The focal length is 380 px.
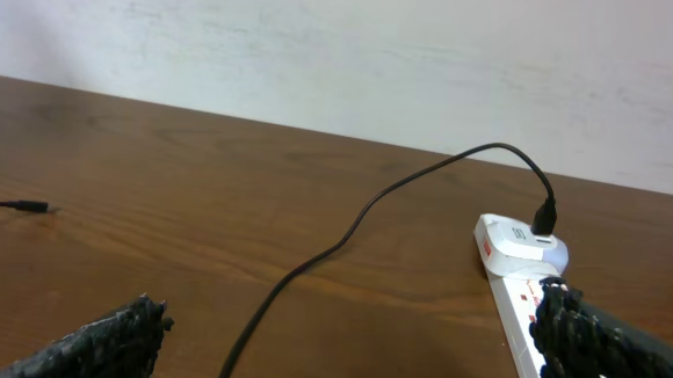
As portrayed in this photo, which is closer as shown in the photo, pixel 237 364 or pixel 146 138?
pixel 237 364

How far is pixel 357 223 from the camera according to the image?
1.343 feet

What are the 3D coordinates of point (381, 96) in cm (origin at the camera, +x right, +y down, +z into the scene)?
(6.9, -14.3, 58.6)

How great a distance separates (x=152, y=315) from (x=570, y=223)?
49.9cm

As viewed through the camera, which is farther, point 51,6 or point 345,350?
point 51,6

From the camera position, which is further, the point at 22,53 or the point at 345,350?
the point at 22,53

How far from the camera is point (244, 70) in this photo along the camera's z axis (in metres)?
0.590

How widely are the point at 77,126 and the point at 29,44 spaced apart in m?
0.199

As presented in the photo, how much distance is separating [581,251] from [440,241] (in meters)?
0.163

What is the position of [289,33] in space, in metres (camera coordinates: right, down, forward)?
(-0.069, -0.229, 0.554)

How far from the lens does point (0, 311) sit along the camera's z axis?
276 mm

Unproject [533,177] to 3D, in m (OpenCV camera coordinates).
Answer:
(0.296, -0.017, 0.562)

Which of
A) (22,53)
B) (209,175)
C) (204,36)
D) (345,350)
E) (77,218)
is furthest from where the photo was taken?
(22,53)

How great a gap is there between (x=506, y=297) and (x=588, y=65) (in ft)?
1.315

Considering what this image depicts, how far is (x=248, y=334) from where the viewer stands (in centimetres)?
28.0

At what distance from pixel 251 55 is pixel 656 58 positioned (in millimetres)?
572

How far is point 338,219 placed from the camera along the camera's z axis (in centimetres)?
42.0

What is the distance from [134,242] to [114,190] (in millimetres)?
103

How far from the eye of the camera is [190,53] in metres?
0.587

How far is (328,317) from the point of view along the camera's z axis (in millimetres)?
302

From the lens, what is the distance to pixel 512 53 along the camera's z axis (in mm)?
532

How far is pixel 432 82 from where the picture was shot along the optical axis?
56.6 centimetres

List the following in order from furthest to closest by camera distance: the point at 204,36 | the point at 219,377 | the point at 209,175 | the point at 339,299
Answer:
the point at 204,36 > the point at 209,175 > the point at 339,299 > the point at 219,377
